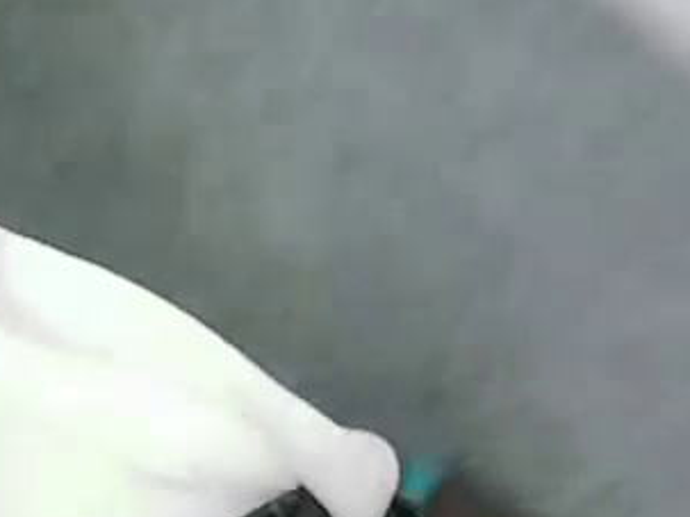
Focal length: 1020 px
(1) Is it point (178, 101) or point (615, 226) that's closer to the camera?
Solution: Point (178, 101)
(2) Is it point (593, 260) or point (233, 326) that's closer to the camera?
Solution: Point (233, 326)
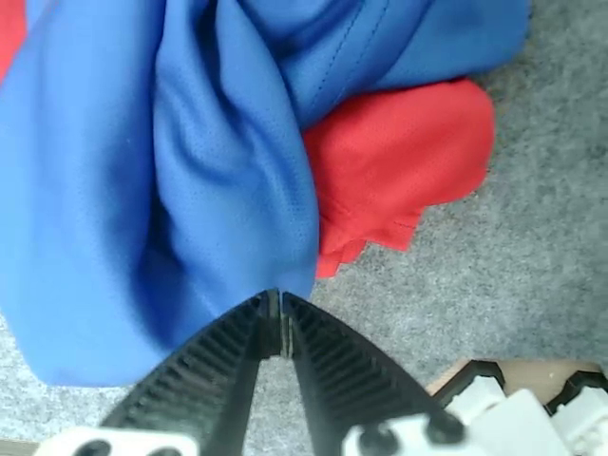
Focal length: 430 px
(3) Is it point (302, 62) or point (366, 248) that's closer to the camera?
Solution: Point (302, 62)
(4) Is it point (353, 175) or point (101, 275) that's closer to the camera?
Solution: Point (101, 275)
